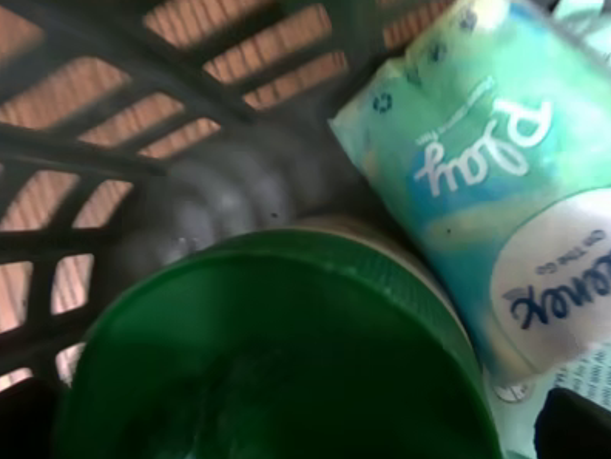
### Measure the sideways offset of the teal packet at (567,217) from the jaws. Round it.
5 centimeters right

